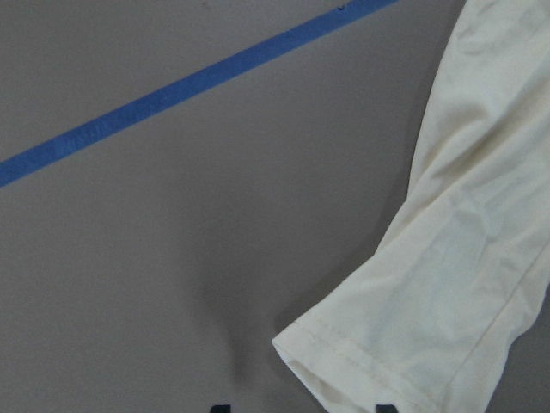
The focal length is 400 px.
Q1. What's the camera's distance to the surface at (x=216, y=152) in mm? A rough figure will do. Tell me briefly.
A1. Roughly 180mm from the viewpoint.

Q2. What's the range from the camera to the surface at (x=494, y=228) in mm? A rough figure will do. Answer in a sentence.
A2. The depth is 187mm.

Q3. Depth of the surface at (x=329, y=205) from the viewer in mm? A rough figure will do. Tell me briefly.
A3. Approximately 185mm.

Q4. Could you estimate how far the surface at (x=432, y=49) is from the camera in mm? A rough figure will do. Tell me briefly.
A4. Maybe 202mm.

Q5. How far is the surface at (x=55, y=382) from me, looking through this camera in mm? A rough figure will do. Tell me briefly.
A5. Somewhere near 160mm.

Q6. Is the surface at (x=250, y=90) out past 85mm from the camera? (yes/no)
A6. yes

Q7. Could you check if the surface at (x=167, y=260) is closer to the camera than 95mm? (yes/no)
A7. no

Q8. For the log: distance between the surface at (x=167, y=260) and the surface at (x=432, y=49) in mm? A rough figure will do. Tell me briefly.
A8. Around 166mm, point to point.

